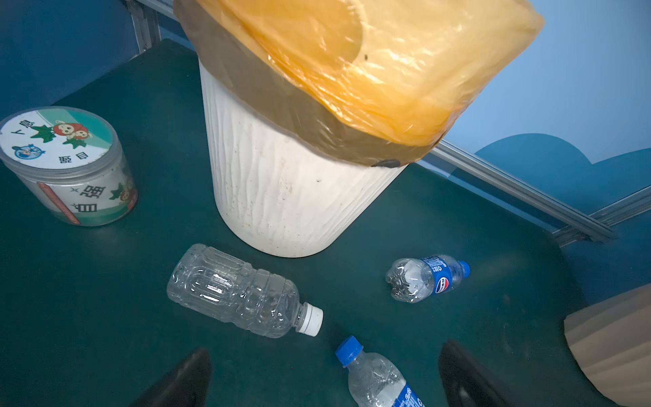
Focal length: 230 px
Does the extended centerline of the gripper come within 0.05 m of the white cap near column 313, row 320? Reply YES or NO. NO.
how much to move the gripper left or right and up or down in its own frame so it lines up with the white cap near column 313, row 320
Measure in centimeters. Left by 0.9 cm, down by 11.8 cm.
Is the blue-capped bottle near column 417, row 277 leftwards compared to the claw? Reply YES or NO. NO.
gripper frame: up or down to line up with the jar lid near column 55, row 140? Up.
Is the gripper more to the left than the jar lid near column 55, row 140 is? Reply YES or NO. NO.
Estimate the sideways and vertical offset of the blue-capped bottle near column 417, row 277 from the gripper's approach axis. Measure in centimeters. Right by 13.6 cm, down by 12.6 cm.
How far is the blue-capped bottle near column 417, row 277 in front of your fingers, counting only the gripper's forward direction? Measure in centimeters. 19.0 cm.
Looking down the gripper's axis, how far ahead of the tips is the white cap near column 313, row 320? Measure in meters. 0.115 m.
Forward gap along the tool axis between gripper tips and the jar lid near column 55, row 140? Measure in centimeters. 14.9 cm.
